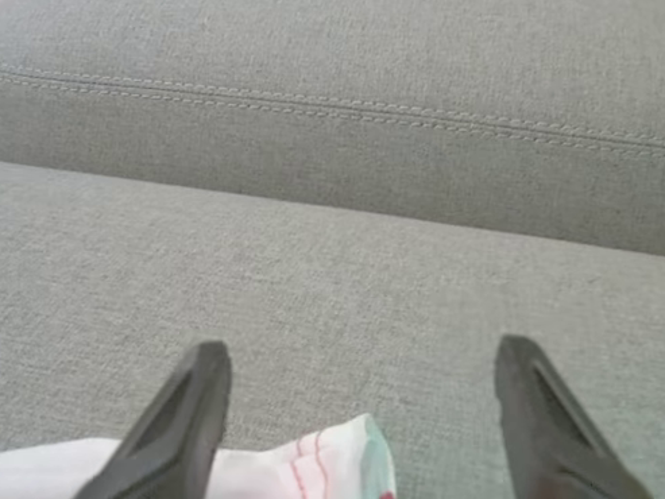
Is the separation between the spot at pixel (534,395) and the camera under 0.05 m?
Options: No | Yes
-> No
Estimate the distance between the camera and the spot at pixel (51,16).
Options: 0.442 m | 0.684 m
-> 0.442 m
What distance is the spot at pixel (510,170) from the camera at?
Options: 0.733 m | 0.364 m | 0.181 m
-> 0.364 m
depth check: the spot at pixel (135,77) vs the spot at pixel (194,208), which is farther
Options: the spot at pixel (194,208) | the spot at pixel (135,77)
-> the spot at pixel (135,77)
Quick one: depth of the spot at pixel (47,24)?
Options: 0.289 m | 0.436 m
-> 0.436 m
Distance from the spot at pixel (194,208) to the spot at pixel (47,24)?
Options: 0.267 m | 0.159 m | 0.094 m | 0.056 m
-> 0.267 m
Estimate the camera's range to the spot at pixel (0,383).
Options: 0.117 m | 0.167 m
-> 0.167 m
